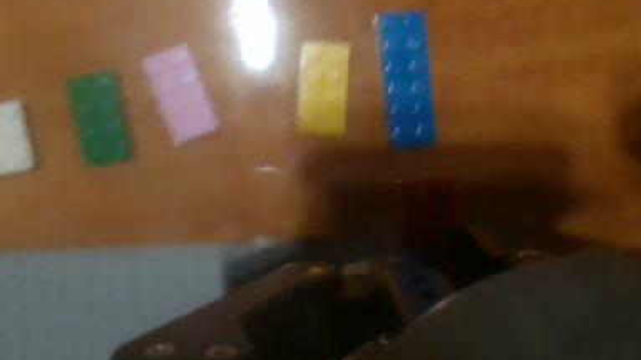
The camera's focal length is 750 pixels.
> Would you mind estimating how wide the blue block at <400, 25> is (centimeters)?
Approx. 1.6cm.
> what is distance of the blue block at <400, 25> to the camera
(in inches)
Approx. 10.3in.
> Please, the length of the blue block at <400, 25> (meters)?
Approx. 0.047m.
